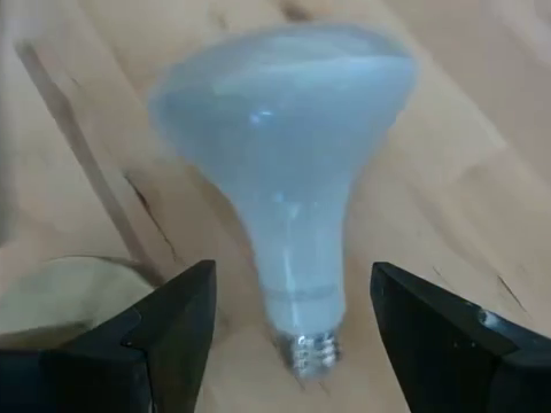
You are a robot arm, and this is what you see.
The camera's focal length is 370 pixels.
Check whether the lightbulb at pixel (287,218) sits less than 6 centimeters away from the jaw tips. yes
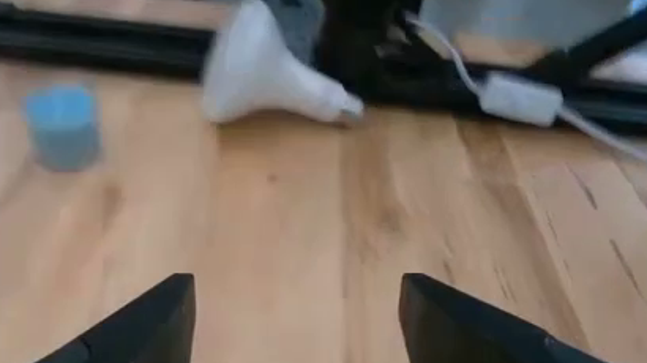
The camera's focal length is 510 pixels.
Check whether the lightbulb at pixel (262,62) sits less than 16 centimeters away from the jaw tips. no
